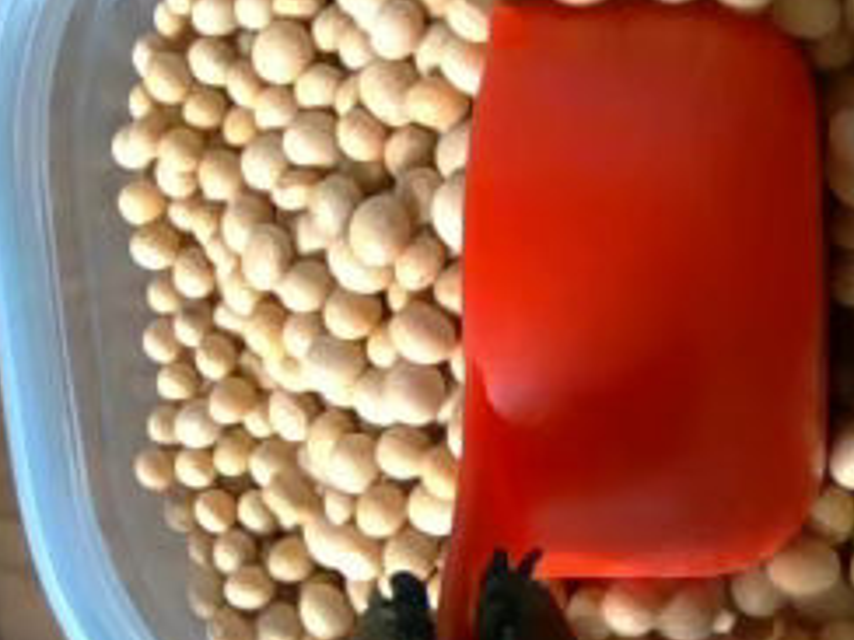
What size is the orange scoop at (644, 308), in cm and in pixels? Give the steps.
True span ≈ 5.4 cm
Edge pixels: (627, 576), (665, 7)
Apparent span = √((665 - 627)² + (576 - 7)²) = 570 px
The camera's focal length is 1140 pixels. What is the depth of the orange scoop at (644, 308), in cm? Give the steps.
Distance from the camera = focal length × true span / apparent span = 1140 × 5.4 / 570 = 10.8 cm
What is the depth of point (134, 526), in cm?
14.7
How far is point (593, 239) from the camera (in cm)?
10.3
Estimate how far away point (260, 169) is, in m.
0.141
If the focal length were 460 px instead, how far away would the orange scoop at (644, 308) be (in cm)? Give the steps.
Distance from the camera = focal length × true span / apparent span = 460 × 5.4 / 570 = 4.4 cm
